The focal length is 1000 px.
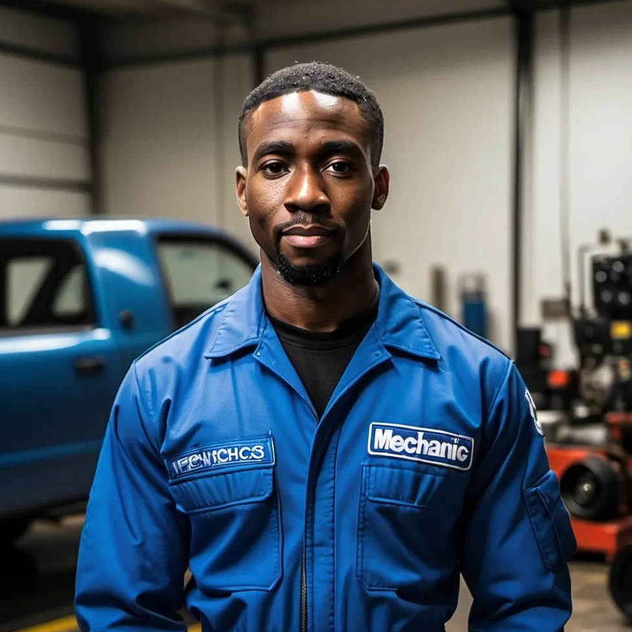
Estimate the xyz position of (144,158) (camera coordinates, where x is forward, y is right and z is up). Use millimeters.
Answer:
(12092, -2068, 1890)

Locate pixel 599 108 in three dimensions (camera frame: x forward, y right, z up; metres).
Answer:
(9.17, 2.59, 1.90)

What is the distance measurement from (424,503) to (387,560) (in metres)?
0.11

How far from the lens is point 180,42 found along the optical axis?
38.7 feet

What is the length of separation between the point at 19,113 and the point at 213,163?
221 centimetres

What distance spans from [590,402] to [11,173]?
699 centimetres

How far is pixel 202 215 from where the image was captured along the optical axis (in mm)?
11650

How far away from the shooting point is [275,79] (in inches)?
70.9

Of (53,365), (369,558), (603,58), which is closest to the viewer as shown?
(369,558)

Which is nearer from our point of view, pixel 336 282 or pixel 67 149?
pixel 336 282

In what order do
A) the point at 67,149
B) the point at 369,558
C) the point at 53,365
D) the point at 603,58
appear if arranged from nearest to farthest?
the point at 369,558 < the point at 53,365 < the point at 603,58 < the point at 67,149

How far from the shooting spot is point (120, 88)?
40.1 feet

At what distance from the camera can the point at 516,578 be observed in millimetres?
1744

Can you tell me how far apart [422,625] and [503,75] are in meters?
8.66

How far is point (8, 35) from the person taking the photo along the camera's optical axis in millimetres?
11023

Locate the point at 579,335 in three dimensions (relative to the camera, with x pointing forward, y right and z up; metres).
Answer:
(6.79, 1.79, -0.13)

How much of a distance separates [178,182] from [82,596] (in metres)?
10.3

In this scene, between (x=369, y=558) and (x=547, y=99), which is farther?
(x=547, y=99)

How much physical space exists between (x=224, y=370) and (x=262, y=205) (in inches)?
12.0

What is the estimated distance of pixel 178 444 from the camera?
5.73ft

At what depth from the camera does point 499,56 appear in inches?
384

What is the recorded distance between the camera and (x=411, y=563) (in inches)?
66.6
